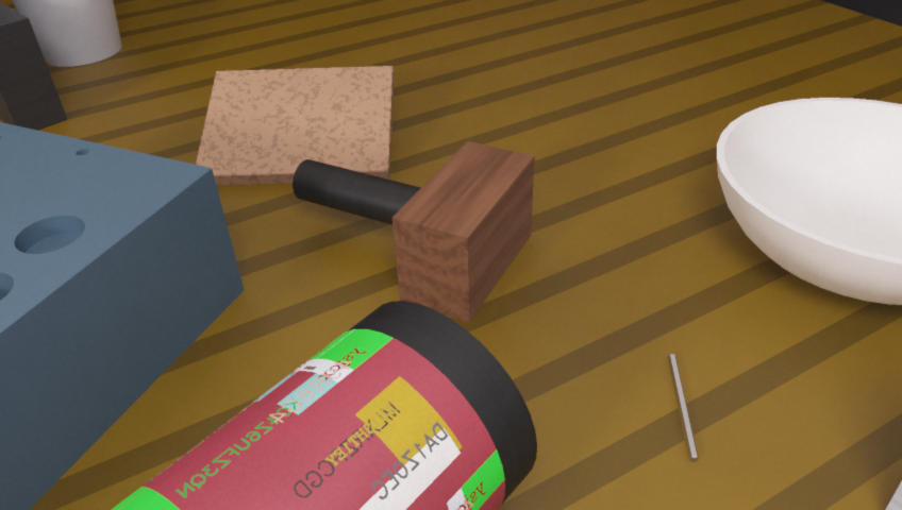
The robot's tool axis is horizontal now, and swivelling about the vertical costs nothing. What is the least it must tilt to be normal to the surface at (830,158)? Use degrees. 39
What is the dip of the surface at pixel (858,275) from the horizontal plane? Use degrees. 67
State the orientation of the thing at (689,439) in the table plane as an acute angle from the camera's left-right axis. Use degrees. 85
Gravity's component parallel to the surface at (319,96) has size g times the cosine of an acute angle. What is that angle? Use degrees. 70
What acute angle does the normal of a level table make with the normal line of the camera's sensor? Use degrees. 52
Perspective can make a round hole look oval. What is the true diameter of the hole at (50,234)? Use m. 0.02
